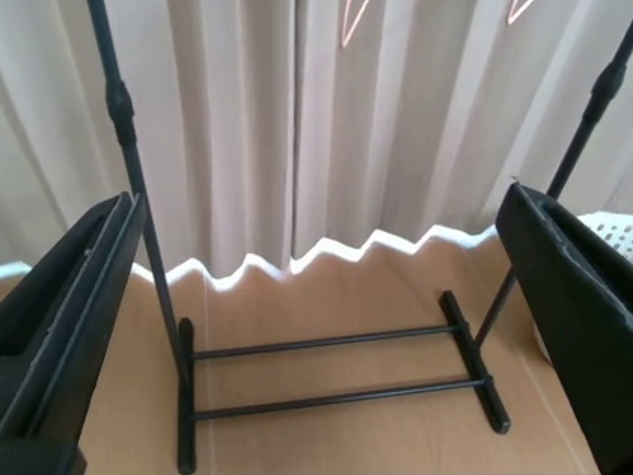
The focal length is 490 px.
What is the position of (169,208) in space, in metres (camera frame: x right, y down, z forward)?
(-0.406, -0.080, 1.340)

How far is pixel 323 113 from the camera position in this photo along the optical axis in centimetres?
119.0

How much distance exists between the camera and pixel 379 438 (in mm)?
1205

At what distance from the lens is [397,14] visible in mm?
1055

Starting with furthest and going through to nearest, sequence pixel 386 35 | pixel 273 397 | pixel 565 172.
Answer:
pixel 273 397 → pixel 386 35 → pixel 565 172

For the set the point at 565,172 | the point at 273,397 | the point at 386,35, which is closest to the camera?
the point at 565,172

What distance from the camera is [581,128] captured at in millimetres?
847

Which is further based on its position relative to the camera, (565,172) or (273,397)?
(273,397)

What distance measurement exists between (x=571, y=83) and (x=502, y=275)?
1.928ft

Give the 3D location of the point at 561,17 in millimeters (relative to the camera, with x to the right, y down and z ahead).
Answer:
(545, -494, 1136)

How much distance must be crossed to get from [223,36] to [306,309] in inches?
30.72

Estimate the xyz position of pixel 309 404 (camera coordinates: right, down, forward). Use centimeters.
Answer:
(-2.0, 41.4, 124.5)

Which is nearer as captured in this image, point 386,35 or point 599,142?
point 386,35

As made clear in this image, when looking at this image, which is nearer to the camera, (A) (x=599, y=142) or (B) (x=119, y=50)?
(B) (x=119, y=50)

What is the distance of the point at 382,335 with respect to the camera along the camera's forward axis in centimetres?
138.9

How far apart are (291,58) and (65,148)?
0.586 meters

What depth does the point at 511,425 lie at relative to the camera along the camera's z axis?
125.0cm

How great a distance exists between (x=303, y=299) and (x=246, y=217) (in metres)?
0.295

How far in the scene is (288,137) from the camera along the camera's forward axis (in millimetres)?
1170

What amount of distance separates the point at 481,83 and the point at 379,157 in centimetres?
31.5

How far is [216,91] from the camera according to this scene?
1.093m

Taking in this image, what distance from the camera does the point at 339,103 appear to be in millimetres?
1212

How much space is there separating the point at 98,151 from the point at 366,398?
903 millimetres
